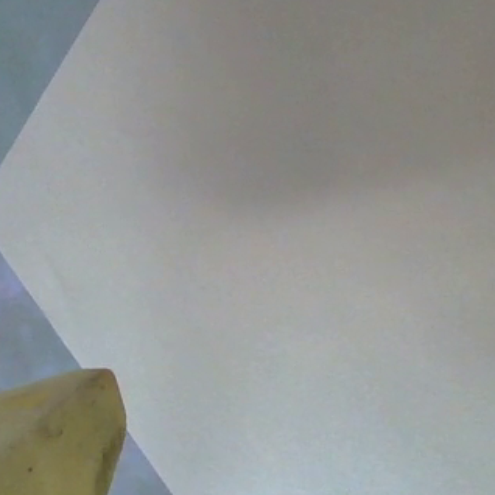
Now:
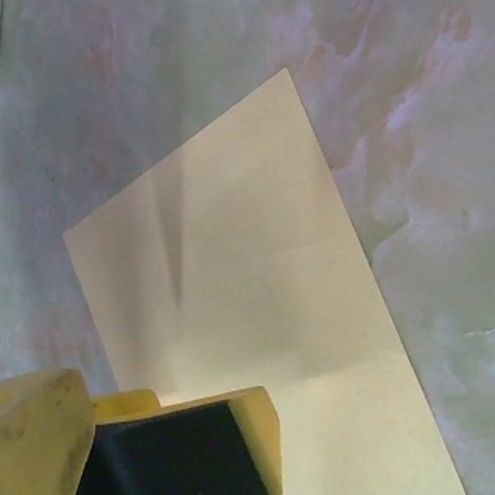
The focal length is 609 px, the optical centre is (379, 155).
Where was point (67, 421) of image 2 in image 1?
on the gripper
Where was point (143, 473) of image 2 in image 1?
moved
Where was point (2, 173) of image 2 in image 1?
out of view
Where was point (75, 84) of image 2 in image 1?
out of view
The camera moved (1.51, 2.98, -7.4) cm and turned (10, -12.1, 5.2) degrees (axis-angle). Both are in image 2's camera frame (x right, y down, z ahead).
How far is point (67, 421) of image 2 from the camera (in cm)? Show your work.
Same point in image 1: it moves with the camera, so can't triangulate
Estimated depth ~ 8.9 cm
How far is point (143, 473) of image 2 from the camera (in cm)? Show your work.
Same point in image 1: it moved, so can't triangulate
Estimated depth ~ 15.1 cm
